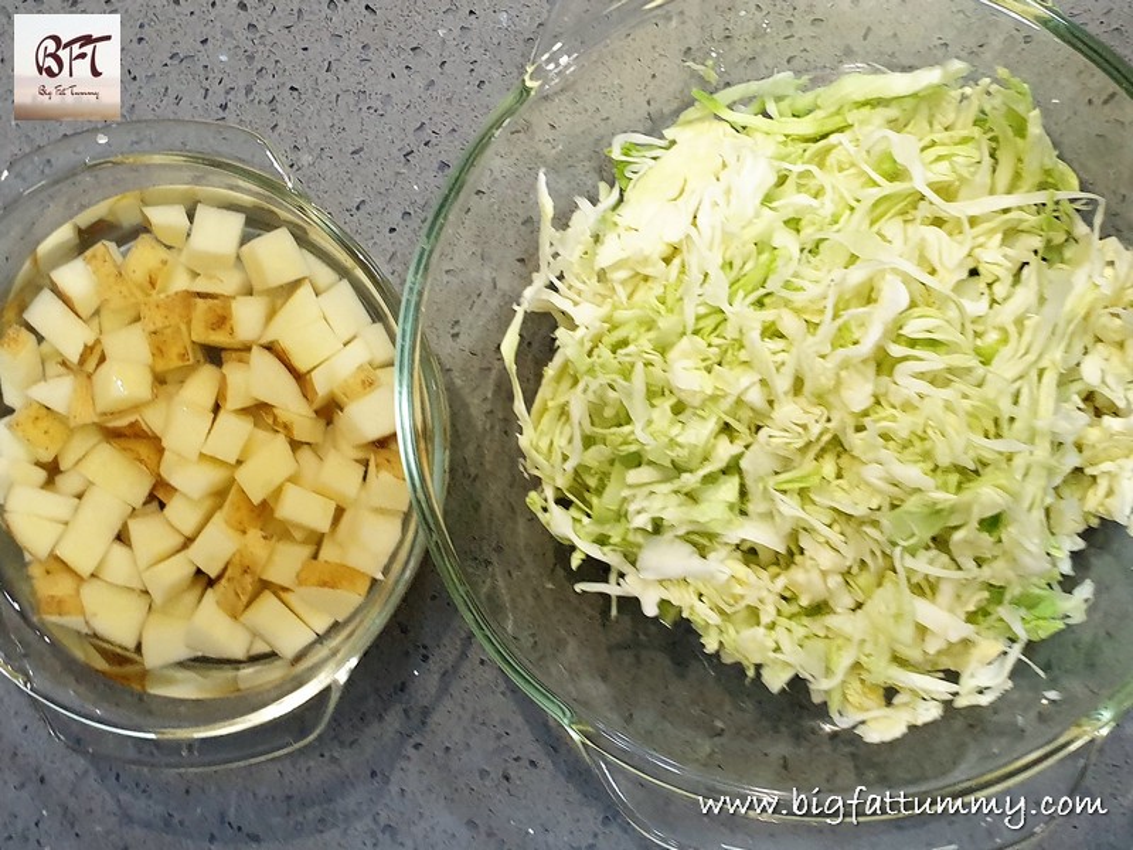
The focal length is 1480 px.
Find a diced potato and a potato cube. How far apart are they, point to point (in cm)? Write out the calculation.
Diced potato: at (116, 473), depth ≈ 48.0 cm
Potato cube: at (92, 530), depth ≈ 47.8 cm
Gap in the image plane ≈ 2.0 cm
Depth gap = 48.0 − 47.8 = 0.2 cm
Distance = √(gap in the image plane² + depth gap²) = √(2.0² + 0.2²) = 2.0 cm
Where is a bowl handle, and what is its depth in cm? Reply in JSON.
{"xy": [204, 744], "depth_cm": 50.0}
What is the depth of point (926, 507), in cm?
41.8
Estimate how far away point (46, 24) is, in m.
0.514
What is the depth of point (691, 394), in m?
0.428
